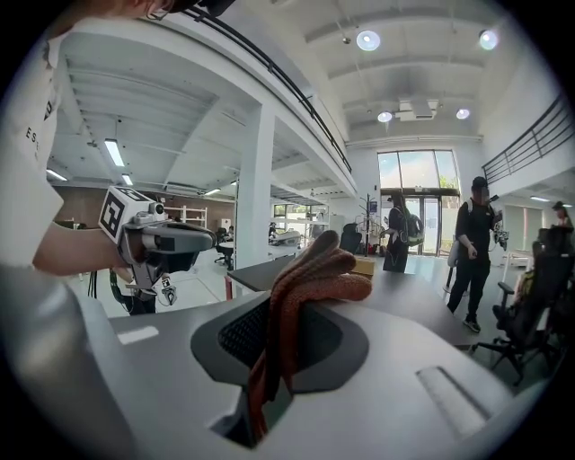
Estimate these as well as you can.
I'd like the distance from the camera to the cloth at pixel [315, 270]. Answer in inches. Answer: Looks like 3.4 inches.
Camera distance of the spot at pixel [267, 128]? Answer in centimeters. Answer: Estimated at 127.1 centimeters.
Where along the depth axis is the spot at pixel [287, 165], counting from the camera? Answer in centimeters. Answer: Maybe 302.1 centimeters.
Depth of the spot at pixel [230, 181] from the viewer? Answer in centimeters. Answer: 403.3 centimeters from the camera.
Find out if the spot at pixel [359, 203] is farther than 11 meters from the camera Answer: No.
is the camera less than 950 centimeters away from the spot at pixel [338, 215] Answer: Yes.
